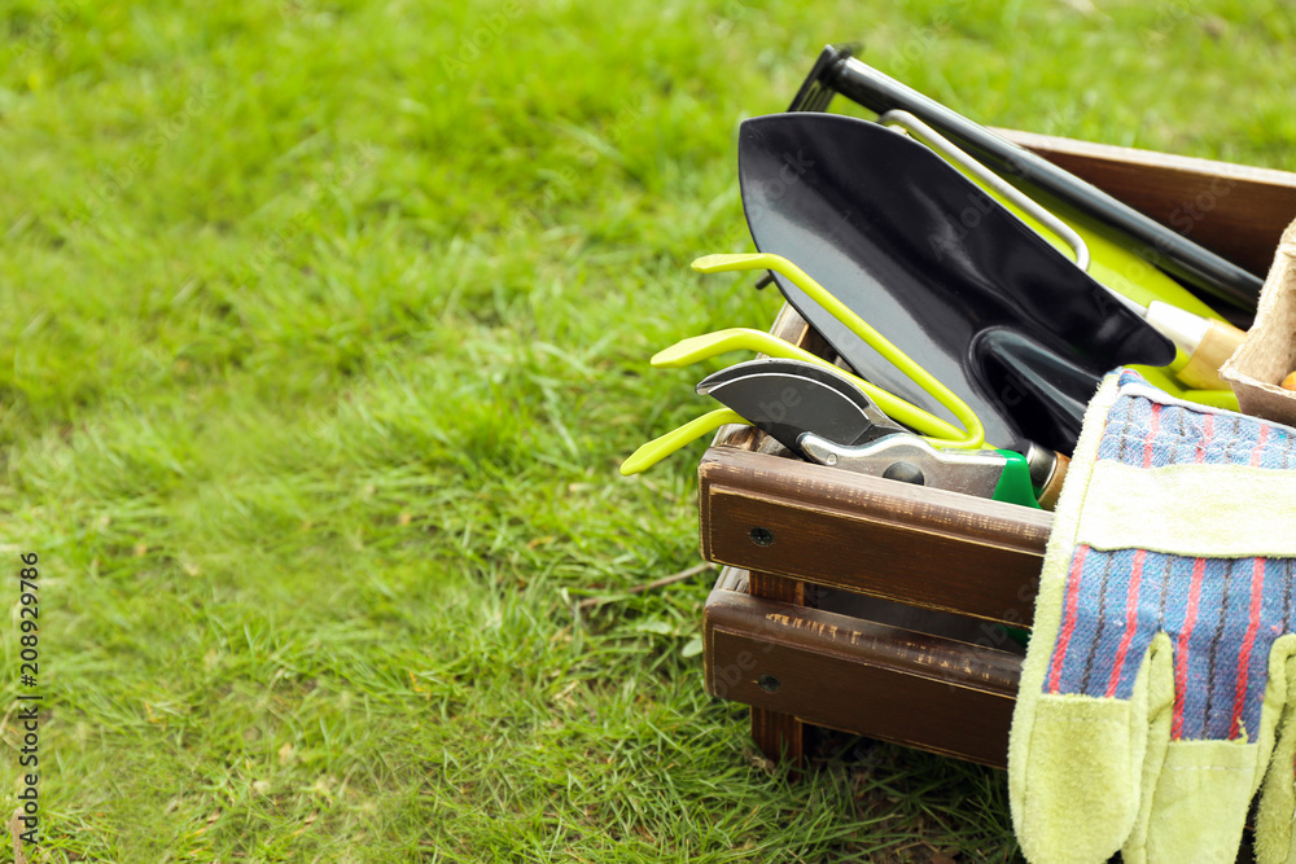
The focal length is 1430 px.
Q: How much is the width of the brown wooden plank seen at column 872, row 535?
A: 1.7 inches.
Q: Please work out how wide the shovel seen at column 933, row 276 is.
A: 3.7 inches.
Q: What's the length of the vector from the garden tool seen at column 1030, row 174 to the black pruner blade seen at column 798, row 403?
A: 7.5 inches.
Q: Before I go further, how long is the black pruner blade seen at column 798, row 403?
A: 3.1 inches.
Q: Camera distance of the shovel seen at column 933, row 276?
A: 25.3 inches.
